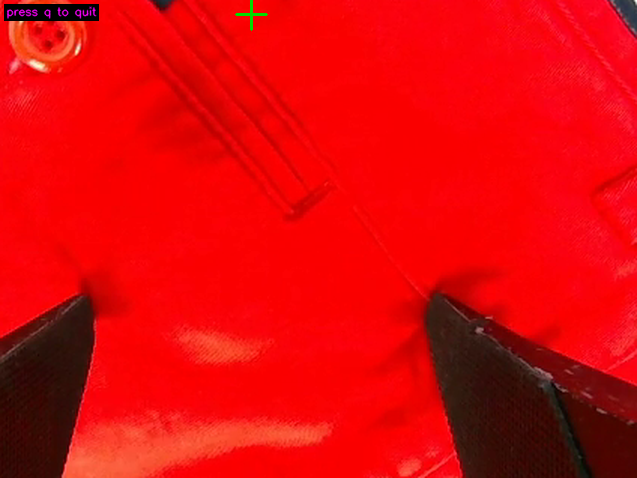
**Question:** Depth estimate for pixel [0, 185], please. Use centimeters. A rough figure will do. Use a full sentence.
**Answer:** The distance from the camera to pixel [0, 185] is 13 cm.

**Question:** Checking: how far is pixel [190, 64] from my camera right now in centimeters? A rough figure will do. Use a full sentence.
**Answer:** The distance between the lens and pixel [190, 64] is 13 cm.

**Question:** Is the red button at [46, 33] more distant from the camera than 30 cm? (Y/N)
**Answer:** N

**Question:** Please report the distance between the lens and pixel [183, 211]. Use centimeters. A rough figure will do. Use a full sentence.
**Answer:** Pixel [183, 211] lies at roughly 14 cm from the camera.

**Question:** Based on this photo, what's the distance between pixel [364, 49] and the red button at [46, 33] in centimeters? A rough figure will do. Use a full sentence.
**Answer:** The real-world distance between pixel [364, 49] and the red button at [46, 33] is approximately 7 cm.

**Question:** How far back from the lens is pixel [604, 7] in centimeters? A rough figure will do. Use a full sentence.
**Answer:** The depth of pixel [604, 7] is 13 cm.

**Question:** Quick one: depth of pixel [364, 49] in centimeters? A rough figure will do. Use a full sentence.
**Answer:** Along the camera's viewing axis, pixel [364, 49] is 13 cm out.

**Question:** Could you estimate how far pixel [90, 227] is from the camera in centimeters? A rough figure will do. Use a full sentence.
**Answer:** From the lens, pixel [90, 227] is about 14 cm away.

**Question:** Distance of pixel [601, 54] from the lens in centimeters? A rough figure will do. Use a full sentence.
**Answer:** Seen from the camera, pixel [601, 54] lies at a depth of 13 cm.

